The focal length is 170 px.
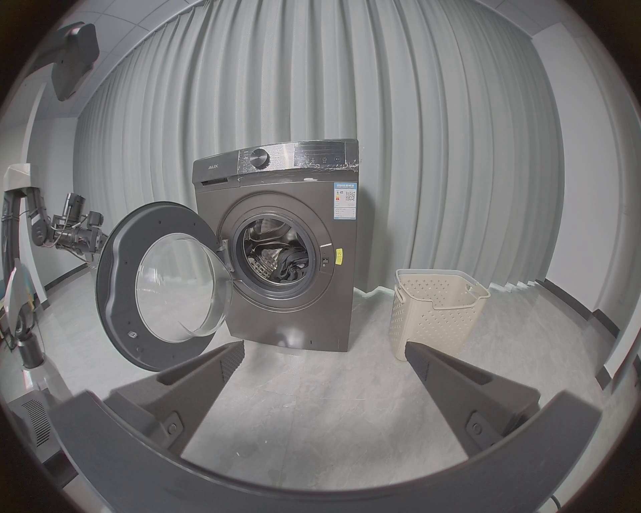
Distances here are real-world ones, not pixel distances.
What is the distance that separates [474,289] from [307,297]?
73.8cm

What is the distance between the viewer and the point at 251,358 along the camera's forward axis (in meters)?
0.70

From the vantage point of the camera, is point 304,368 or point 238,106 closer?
point 304,368

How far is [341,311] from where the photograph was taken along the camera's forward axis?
64.3 centimetres

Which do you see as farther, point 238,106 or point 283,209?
point 238,106

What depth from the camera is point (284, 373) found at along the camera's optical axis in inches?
25.09

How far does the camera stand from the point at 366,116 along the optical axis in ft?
2.70

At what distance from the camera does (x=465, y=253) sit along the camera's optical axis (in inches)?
40.93

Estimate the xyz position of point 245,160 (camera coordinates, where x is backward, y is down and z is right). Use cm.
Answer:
(-48.5, -30.4, -24.1)

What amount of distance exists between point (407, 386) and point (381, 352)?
204mm

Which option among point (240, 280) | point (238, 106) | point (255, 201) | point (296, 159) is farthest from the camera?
point (238, 106)

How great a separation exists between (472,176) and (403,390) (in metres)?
1.30

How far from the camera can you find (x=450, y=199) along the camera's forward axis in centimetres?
93.5

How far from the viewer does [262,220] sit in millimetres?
612

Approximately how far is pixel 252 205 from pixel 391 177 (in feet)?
2.80

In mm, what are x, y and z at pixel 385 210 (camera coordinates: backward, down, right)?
(-1041, -288, 407)

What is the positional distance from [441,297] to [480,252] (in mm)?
667

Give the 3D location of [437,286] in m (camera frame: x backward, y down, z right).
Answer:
(-0.761, 0.150, 0.579)

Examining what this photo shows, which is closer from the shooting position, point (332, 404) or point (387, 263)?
point (332, 404)

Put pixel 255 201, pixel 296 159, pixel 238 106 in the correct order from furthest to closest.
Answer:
pixel 238 106 → pixel 255 201 → pixel 296 159

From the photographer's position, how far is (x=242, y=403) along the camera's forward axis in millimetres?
490

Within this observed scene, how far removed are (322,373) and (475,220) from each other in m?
1.33

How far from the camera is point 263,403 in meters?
0.51
